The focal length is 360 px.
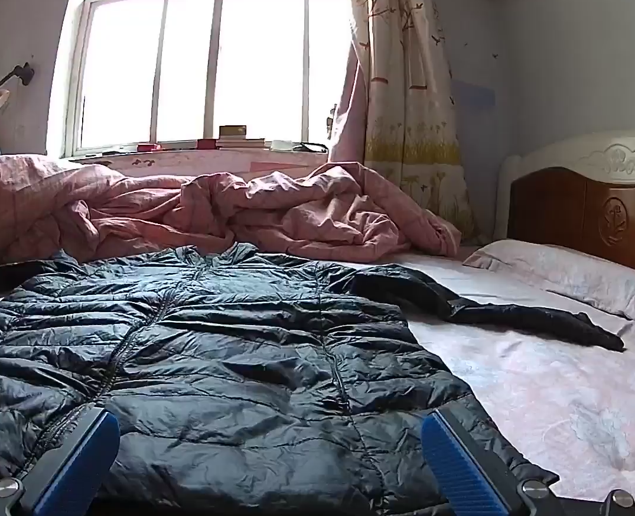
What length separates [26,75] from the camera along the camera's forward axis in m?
1.226

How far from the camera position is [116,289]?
44.4 centimetres

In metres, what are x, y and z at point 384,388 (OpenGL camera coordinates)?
(0.050, -0.092, -0.247)

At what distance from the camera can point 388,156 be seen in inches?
56.95

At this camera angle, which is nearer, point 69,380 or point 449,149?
point 69,380

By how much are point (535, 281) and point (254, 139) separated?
1.210m

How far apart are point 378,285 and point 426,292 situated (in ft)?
0.231

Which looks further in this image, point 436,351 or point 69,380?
point 436,351

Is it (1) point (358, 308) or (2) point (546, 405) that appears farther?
(1) point (358, 308)

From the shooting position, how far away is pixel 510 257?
0.936 meters

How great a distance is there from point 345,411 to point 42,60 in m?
2.072

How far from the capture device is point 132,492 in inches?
4.36

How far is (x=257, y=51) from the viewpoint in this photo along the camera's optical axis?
5.212ft

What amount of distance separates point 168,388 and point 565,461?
269 millimetres

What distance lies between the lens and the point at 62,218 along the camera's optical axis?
2.195 ft

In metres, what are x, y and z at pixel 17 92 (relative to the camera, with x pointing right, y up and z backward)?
(-1.483, 0.942, -1.250)

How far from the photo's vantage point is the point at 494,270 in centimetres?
96.2

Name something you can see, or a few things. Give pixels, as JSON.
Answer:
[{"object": "window", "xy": [205, 36]}]
